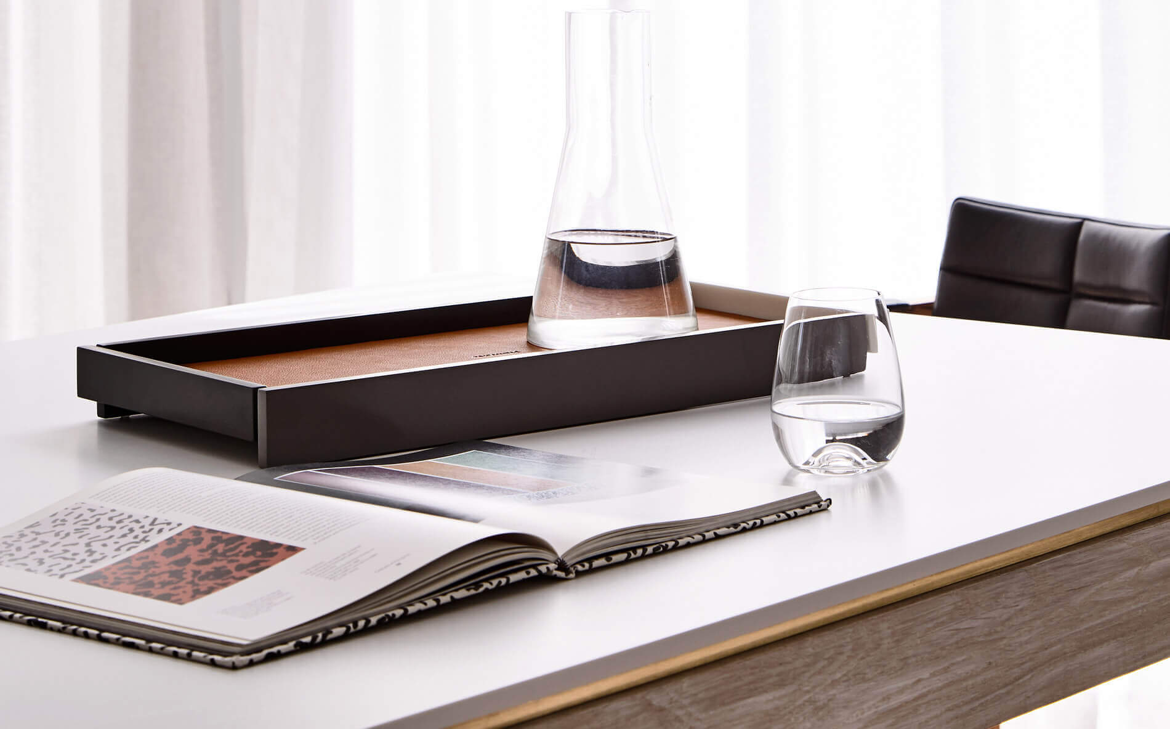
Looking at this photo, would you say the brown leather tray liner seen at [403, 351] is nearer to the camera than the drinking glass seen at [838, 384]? No
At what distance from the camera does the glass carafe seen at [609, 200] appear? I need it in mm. Approximately 1327 millimetres
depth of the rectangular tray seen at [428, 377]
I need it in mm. Approximately 1193 millimetres
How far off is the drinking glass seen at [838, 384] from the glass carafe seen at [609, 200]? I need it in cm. Approximately 27.2 centimetres
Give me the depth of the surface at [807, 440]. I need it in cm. Approximately 114.1 centimetres
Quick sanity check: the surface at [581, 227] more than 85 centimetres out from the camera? Yes
